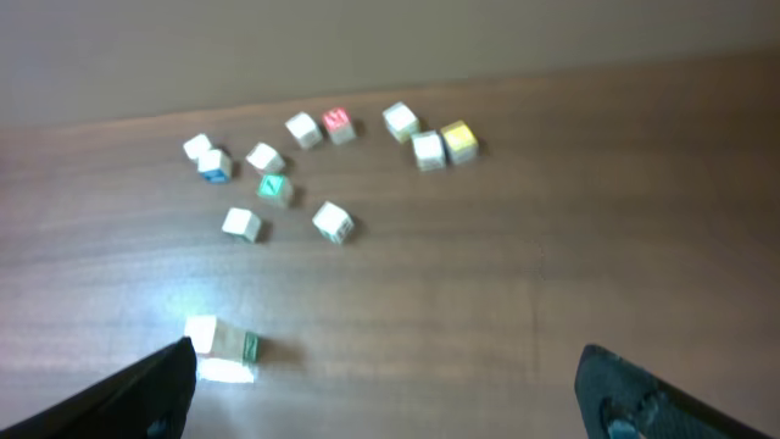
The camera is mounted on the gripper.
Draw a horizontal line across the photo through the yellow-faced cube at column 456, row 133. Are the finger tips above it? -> No.
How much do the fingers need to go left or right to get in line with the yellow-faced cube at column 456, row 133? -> Right 82mm.
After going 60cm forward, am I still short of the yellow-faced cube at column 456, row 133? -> No.
